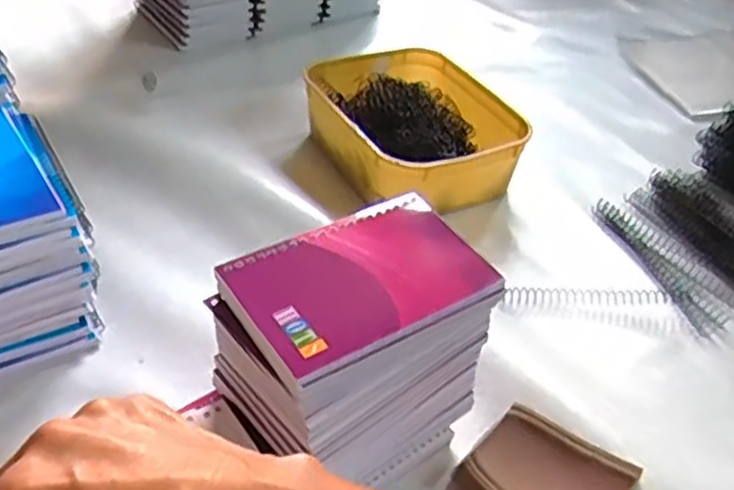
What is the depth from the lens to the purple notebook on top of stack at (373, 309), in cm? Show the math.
Edges: (255, 342), (463, 238)
Actual size parallel to the image plane ≈ 11.9 cm
Size in pixels = √((463 − 255)² + (342 − 238)²) = 233 px
Focal length ≈ 750 px
Distance from the camera = focal length × actual size / size in pixels = 750 × 11.9 / 233 = 38.3 cm
